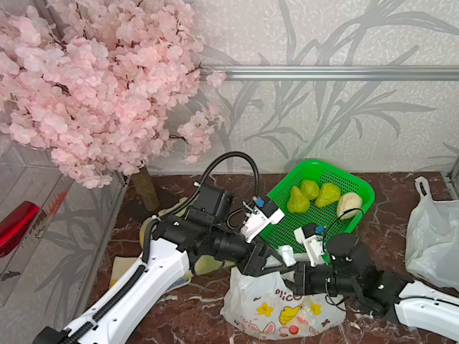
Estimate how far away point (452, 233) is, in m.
0.981
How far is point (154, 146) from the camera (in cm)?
91.4
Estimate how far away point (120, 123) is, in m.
0.784
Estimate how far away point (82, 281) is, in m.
1.028
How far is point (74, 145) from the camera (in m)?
0.716
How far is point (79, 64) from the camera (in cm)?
60.2
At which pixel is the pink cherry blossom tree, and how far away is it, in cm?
(104, 85), 73.2 cm
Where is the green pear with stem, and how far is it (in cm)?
(297, 203), 107.1 cm
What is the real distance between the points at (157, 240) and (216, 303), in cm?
44.3
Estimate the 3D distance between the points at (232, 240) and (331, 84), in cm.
60.6
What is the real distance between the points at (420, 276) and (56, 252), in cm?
96.5
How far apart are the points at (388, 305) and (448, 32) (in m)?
0.747
